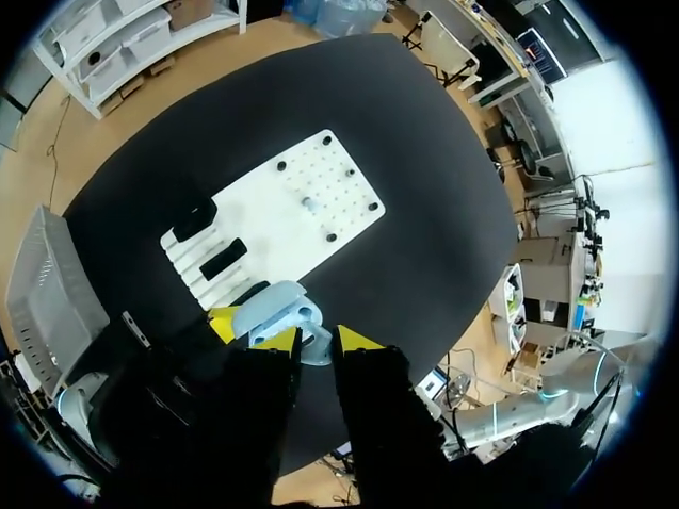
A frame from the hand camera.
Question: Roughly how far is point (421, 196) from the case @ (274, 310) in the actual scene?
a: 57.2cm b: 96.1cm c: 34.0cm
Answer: c

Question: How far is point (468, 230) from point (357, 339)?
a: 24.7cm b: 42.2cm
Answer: b

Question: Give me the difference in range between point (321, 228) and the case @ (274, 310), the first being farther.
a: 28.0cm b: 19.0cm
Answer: b

